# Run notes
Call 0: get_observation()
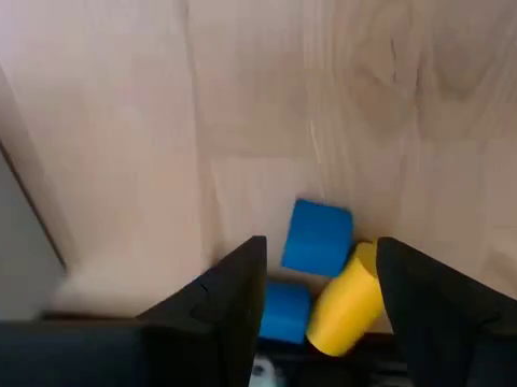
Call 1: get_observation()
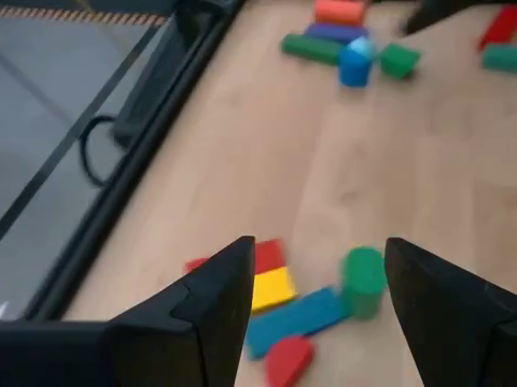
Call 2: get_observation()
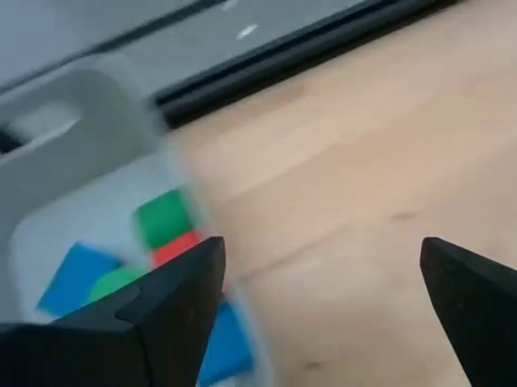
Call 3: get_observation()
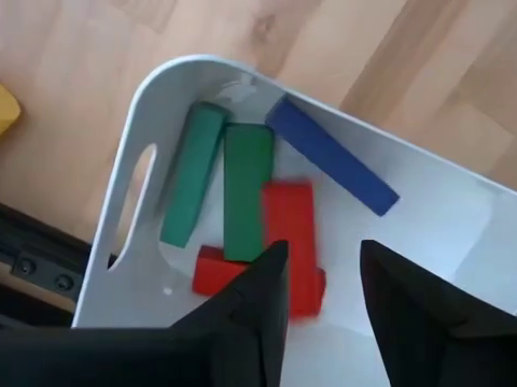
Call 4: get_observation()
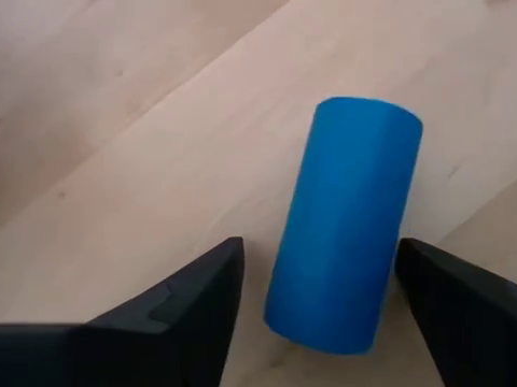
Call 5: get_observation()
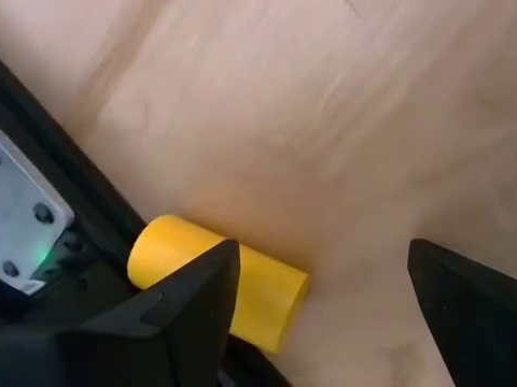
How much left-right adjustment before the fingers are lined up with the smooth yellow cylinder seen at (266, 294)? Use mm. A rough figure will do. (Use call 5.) Left: 18 millimeters.
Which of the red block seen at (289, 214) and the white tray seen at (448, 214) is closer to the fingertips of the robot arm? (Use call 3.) The red block.
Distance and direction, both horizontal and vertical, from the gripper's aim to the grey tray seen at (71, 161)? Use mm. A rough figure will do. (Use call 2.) Left: 143 millimeters and up: 4 millimeters.
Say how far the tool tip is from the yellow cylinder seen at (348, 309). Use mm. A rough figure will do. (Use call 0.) Approx. 80 millimeters.
